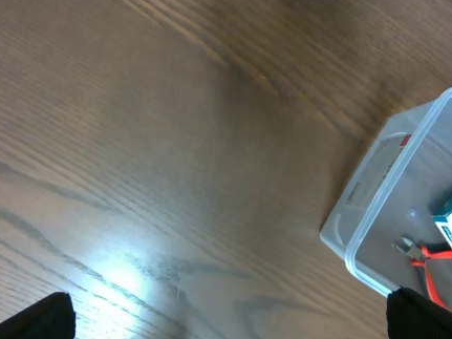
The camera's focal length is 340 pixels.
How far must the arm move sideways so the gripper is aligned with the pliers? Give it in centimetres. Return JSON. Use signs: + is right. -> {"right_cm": 20.3}
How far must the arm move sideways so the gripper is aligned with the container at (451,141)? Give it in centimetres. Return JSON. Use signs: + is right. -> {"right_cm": 23.7}
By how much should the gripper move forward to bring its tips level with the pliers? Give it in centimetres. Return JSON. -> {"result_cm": 24.4}
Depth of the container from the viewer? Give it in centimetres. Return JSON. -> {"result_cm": 38.3}
